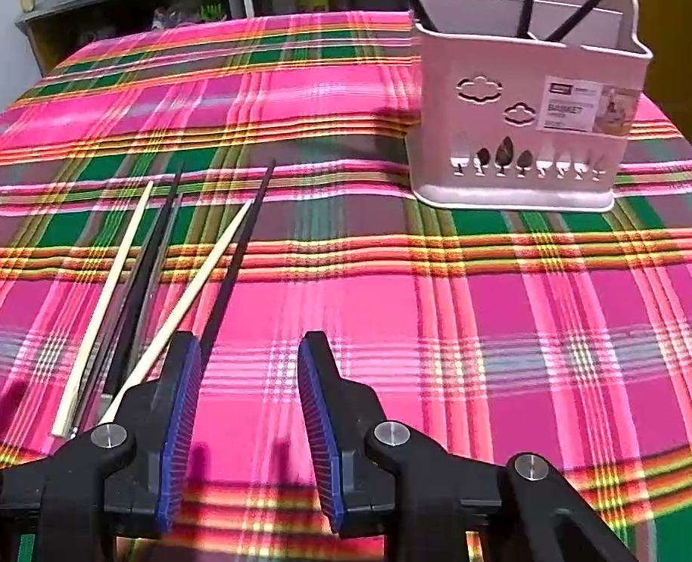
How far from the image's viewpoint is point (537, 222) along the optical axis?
276 millimetres

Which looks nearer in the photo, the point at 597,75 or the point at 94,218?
the point at 597,75

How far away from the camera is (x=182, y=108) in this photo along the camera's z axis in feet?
1.279

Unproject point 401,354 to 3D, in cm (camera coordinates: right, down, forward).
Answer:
(2.7, 3.5, 21.8)

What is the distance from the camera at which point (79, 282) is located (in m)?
0.252

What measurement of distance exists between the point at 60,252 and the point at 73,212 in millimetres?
43

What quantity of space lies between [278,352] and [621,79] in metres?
0.243

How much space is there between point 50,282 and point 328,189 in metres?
0.191

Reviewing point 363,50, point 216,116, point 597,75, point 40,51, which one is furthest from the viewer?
point 40,51

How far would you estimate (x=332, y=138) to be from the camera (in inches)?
13.43

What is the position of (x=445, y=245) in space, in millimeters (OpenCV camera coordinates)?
(58, -19, 265)

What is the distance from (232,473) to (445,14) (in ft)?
0.875

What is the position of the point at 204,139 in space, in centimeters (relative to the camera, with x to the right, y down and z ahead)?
(-11.4, -11.6, 35.6)

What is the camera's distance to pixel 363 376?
0.210 metres

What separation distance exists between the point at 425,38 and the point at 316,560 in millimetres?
244

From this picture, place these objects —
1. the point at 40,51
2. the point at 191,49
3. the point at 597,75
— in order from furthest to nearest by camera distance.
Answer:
1. the point at 40,51
2. the point at 191,49
3. the point at 597,75

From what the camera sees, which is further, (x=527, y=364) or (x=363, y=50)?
(x=363, y=50)

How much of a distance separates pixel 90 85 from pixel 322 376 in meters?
0.530

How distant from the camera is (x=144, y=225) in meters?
0.284

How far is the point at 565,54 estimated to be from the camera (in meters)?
0.211

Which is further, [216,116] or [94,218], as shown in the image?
[216,116]

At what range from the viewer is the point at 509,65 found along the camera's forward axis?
0.220 metres

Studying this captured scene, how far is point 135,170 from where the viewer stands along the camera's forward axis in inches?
12.92
